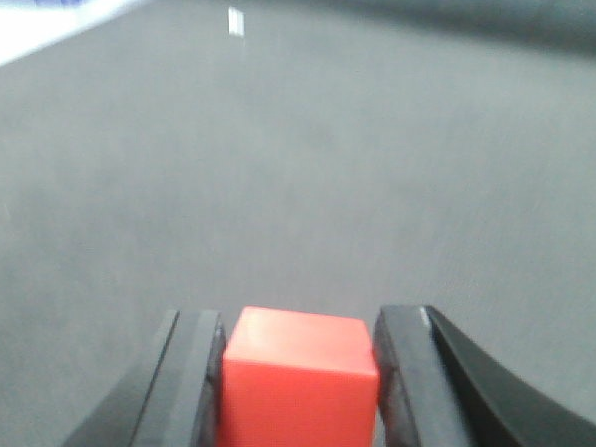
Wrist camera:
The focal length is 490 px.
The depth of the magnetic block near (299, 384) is 4.0 inches.
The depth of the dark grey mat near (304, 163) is 22.2 inches.
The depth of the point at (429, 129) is 24.4 inches.
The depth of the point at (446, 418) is 3.3 inches.
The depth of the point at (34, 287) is 16.6 inches.
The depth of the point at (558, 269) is 17.3 inches.
